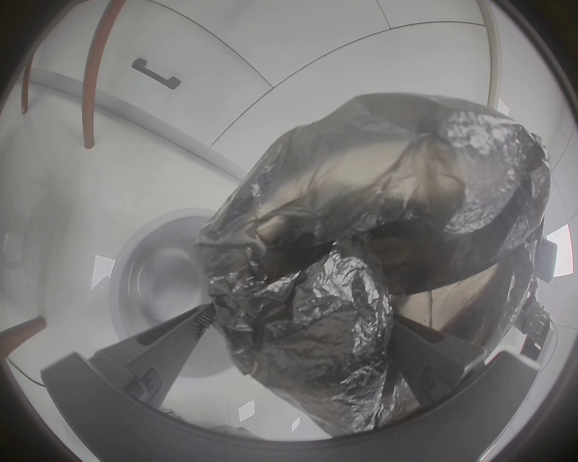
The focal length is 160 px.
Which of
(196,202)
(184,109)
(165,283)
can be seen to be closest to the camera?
(184,109)

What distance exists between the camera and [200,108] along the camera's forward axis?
23.7cm

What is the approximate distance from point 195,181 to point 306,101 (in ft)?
1.198

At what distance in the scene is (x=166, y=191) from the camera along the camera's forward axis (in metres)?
0.336

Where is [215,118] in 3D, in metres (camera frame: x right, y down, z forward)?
(-0.155, -0.240, 0.266)

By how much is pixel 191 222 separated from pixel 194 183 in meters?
0.294

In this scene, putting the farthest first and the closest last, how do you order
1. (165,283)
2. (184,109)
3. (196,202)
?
(196,202) → (165,283) → (184,109)

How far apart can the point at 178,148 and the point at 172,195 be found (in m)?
0.153

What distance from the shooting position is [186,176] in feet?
1.266

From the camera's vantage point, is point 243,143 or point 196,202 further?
point 196,202

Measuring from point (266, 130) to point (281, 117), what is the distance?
0.047 metres

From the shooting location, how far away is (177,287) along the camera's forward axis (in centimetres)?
31.5

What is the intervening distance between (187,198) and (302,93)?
37.9 centimetres

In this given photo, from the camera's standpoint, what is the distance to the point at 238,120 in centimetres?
27.6

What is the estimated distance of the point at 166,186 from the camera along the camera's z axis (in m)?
0.335

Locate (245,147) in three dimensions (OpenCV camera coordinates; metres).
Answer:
(-0.108, -0.211, 0.351)

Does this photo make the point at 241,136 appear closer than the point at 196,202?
Yes

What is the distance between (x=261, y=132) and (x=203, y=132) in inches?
5.49

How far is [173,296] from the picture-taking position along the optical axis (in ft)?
0.994

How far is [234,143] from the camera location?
0.336 meters

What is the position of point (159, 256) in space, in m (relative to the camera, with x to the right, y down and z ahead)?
(-0.298, 0.056, 0.294)

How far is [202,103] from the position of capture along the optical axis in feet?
0.748

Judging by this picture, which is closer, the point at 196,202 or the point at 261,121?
the point at 261,121
